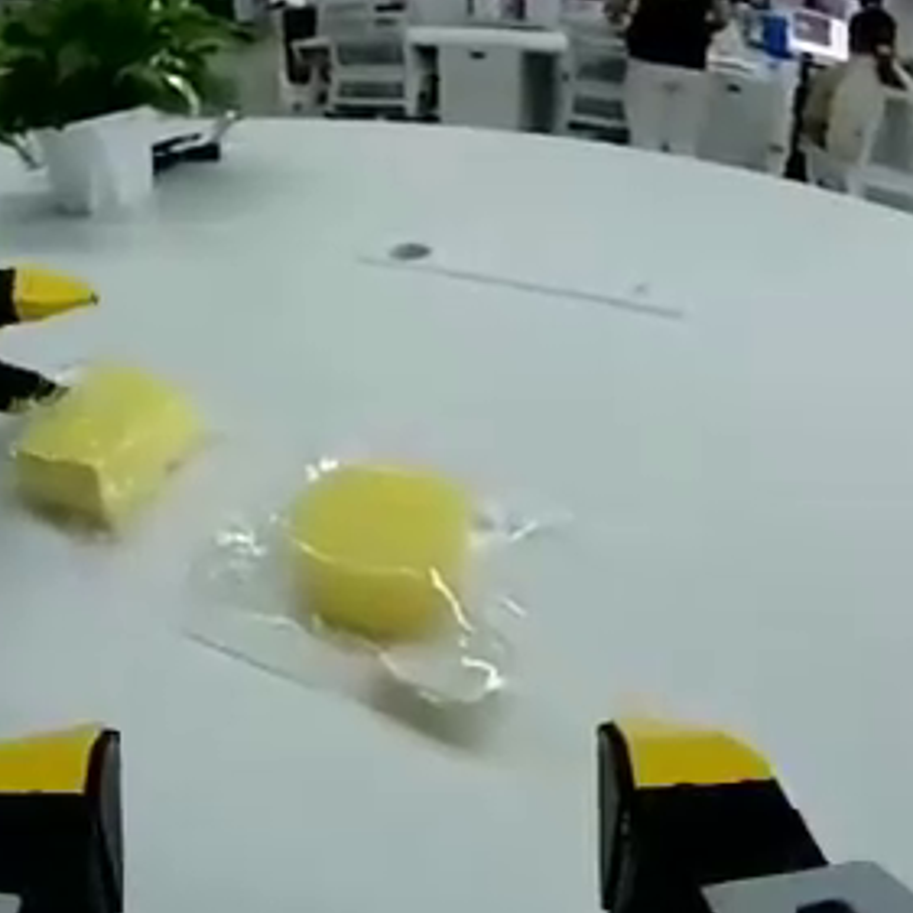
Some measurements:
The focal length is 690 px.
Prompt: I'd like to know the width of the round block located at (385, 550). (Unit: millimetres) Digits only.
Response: 81

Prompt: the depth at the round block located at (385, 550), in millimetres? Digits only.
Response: 283

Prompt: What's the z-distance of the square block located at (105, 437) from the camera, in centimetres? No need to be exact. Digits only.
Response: 35

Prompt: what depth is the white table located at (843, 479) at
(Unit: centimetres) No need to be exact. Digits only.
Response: 35

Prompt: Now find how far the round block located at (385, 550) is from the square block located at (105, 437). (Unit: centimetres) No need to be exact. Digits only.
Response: 17

